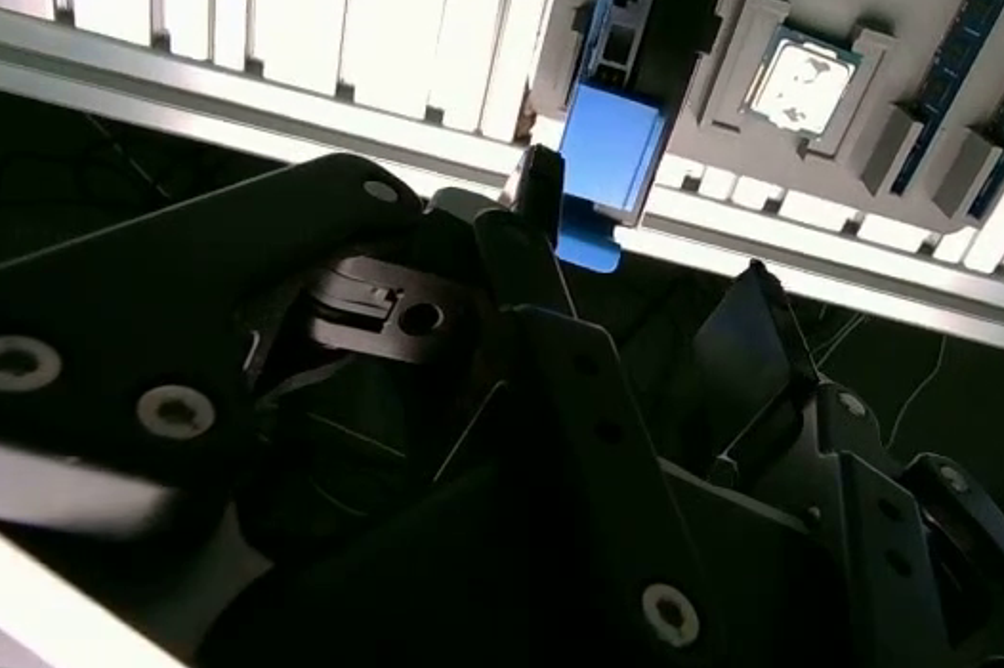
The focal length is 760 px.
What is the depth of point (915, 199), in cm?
33.8
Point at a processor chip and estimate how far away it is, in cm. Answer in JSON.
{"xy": [804, 79], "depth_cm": 30.1}
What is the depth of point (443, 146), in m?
0.34
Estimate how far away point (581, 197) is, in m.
0.18
